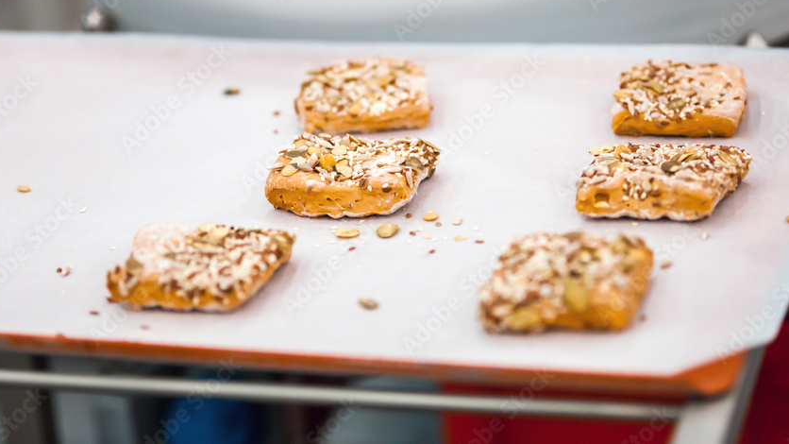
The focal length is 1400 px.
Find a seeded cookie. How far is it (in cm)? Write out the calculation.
Location: (198, 266)
Endpoints: (108, 280), (291, 253)
Size in pixels = √((291 − 108)² + (280 − 253)²) = 185 px
Actual size ≈ 8.5 cm
Distance from the camera = focal length × actual size / size in pixels = 1400 × 8.5 / 185 = 64.3 cm
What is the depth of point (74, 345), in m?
0.622
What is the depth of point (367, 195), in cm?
68.5
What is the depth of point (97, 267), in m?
0.666
